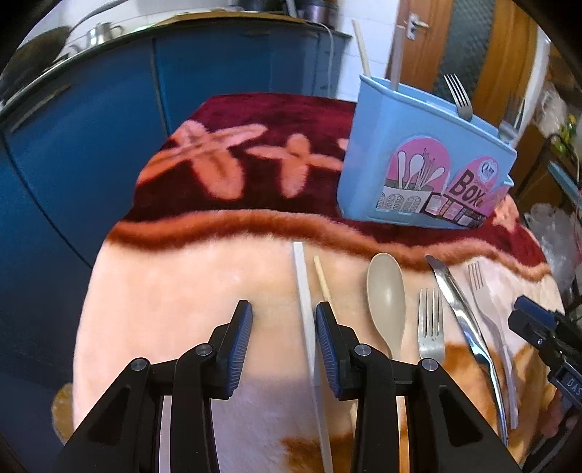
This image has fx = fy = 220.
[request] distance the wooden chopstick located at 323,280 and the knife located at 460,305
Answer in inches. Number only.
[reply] 4.5
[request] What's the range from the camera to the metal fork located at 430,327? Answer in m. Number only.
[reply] 0.123
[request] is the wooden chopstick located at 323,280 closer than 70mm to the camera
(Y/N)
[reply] N.
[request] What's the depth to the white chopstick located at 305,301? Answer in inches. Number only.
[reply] 5.1
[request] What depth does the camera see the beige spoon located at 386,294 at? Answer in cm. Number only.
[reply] 12.6
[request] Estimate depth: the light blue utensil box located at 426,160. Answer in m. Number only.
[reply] 0.124
